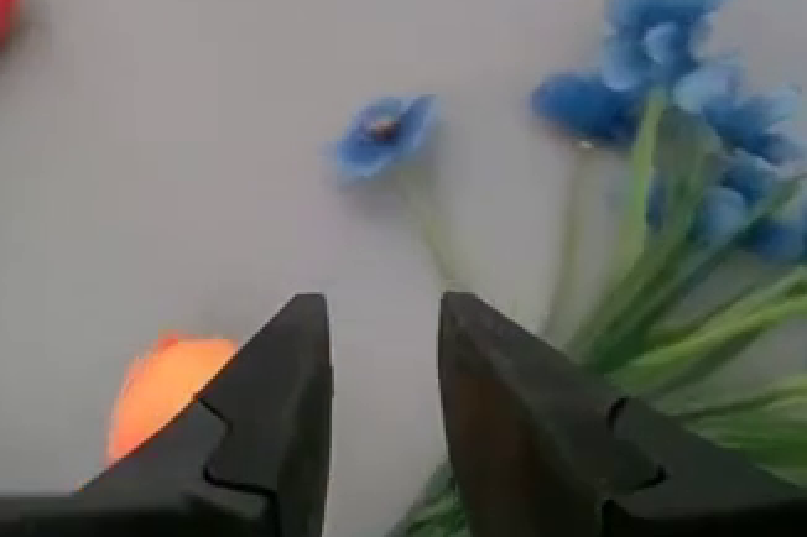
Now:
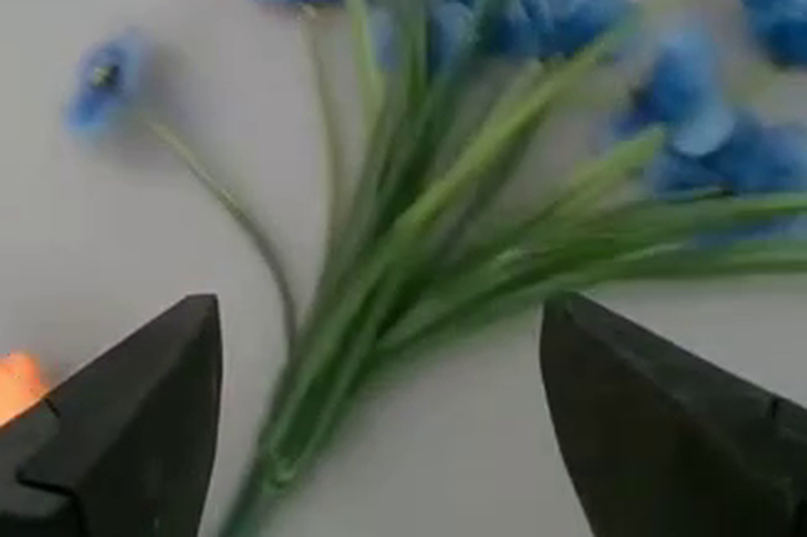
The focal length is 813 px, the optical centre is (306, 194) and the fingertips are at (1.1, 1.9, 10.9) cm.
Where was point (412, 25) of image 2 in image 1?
[687, 197]
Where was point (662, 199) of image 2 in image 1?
out of view
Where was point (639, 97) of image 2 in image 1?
out of view
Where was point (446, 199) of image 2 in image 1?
[670, 361]
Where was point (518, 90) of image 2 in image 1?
[775, 291]
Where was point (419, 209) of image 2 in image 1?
[646, 360]
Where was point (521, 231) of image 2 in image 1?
[723, 412]
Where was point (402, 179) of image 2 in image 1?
[635, 328]
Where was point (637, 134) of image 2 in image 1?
out of view
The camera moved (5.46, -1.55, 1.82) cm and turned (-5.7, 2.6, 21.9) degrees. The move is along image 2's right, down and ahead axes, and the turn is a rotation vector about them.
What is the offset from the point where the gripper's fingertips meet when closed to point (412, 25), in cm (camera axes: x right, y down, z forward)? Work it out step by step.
In image 1: (687, 197)
Lens distortion: small
Without the rotation = (687, 197) rotated by (5.7, -2.6, -21.9) degrees = (607, -16)
Parallax in x = 607 - 412 = 195 px
Pixels from centre = 607 - 306 = 301 px
Depth = (focal length * move right - pixels from centre * move ahead) / parallax = (813 * 5.46 - 301 * 1.82) / 195 = (4438.98 - 547.82) / 195 = 3891.16 / 195 = 20.0 cm
Right of the camera = (x - centre x) * depth / focal length = (412 - 306) * 20.0 / 813 = 2.6 cm
Down from the camera = (y - centre y) * depth / focal length = (25 - 194) * 20.0 / 813 = -4.2 cm
Offset = (right, down, depth) - fingertips = (2.6, -4.2, 20.0) - (1.1, 1.9, 10.9) = (1.5, -6.1, 9.1) cm
Is that point where the fingertips would close? no
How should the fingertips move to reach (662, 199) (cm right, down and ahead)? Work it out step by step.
In image 1: out of view, so can't triangulate
Depth by eye ≈ 17.5 cm
Right of the camera = (x - centre x) * depth / focal length = (662 - 306) * 17.5 / 813 = 7.7 cm
Down from the camera = (y - centre y) * depth / focal length = (199 - 194) * 17.5 / 813 = 0.1 cm
Offset = (right, down, depth) - fingertips = (7.7, 0.1, 17.5) - (1.1, 1.9, 10.9) = (6.6, -1.8, 6.6) cm
Is that point where the fingertips would close? no
